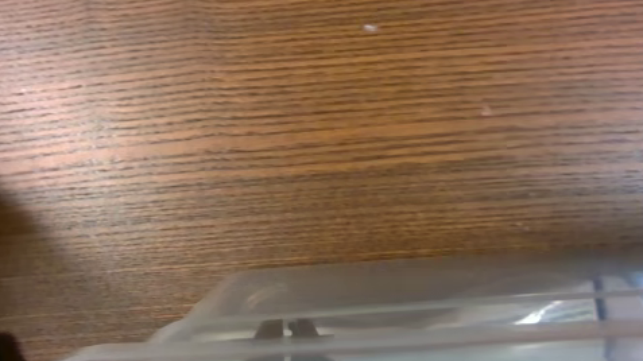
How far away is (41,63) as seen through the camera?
0.525 feet

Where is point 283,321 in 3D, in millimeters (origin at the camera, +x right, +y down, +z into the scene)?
(-14, 50, 153)

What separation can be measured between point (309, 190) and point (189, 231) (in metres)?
0.047

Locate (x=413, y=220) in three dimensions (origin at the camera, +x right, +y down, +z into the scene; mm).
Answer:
(33, 15, 163)

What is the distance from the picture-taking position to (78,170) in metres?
0.160

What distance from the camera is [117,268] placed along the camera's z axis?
16.0 cm

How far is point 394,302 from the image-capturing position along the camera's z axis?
0.156m

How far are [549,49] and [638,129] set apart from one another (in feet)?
0.143

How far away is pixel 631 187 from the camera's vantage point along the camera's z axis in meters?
0.165

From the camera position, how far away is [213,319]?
15.9 centimetres

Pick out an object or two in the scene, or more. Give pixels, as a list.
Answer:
- container wall (399,342)

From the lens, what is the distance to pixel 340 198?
162mm

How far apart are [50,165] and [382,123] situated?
0.126 metres

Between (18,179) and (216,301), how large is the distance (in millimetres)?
89

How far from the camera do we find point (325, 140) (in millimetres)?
162
